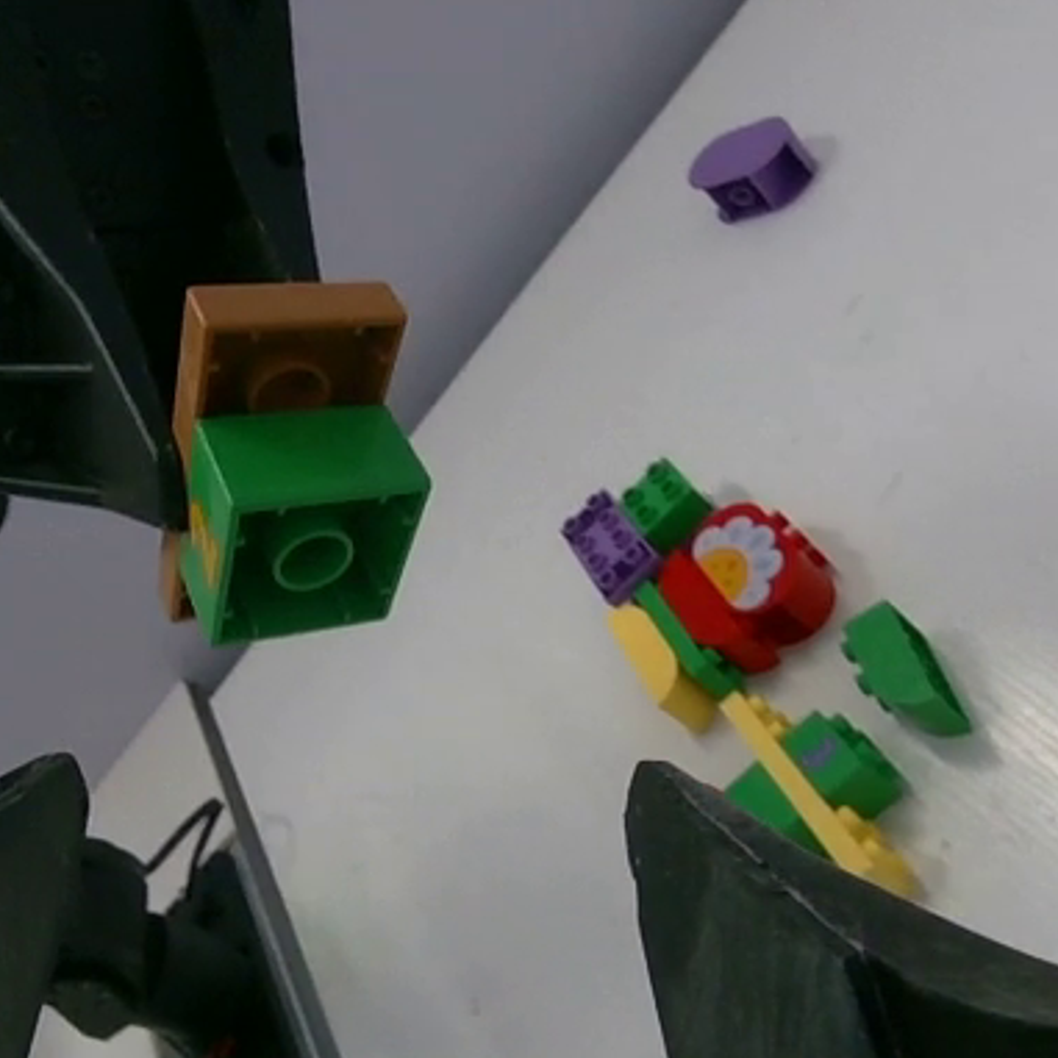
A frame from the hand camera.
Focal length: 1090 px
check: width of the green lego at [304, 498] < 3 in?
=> Yes.
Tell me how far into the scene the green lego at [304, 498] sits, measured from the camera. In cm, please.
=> 15.6 cm.
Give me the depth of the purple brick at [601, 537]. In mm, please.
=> 527 mm.
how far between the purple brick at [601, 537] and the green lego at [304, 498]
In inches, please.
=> 15.3 in.
